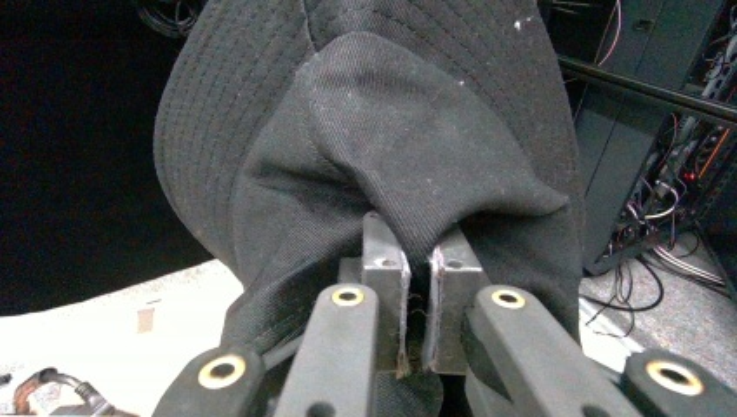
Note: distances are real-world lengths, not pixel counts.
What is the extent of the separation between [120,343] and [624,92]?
1.26 m

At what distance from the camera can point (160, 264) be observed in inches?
45.35

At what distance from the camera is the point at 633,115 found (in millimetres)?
1091

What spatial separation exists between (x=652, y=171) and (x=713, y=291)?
50.6 cm

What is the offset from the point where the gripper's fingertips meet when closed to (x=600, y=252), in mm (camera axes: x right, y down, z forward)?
(804, 149, 1200)

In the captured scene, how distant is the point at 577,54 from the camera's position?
116.8cm

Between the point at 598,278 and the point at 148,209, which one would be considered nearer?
the point at 148,209

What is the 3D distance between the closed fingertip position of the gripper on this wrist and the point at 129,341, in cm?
51.2

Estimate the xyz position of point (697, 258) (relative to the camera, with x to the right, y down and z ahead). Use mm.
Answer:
(1310, 198, 1489)

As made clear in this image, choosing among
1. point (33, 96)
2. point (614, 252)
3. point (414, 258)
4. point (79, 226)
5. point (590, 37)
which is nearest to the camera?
point (414, 258)

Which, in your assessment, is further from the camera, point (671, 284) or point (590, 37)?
point (671, 284)

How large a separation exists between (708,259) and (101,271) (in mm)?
2142

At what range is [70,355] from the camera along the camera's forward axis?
1.530ft

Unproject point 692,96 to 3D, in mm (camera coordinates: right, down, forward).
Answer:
(762, -263, 880)

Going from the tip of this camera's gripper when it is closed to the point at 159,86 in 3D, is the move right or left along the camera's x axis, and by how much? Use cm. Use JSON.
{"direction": "left", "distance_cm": 51.4}

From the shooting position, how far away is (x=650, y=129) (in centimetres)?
106.6

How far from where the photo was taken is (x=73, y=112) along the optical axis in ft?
2.77

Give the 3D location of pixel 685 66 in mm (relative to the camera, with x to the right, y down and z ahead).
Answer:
(820, -365, 969)

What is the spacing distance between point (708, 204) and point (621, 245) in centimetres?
46.6

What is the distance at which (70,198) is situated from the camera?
0.93 m

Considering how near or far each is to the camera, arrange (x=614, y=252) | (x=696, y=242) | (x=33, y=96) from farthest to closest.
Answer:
(x=696, y=242), (x=614, y=252), (x=33, y=96)

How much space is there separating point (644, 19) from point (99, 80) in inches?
53.98

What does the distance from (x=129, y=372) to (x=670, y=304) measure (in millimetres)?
1627

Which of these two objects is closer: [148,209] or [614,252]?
[148,209]

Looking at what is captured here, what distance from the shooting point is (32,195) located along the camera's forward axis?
889 millimetres

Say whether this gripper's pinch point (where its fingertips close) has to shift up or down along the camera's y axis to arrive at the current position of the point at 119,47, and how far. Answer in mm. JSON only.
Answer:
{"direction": "up", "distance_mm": 362}

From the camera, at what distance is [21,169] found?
851 mm
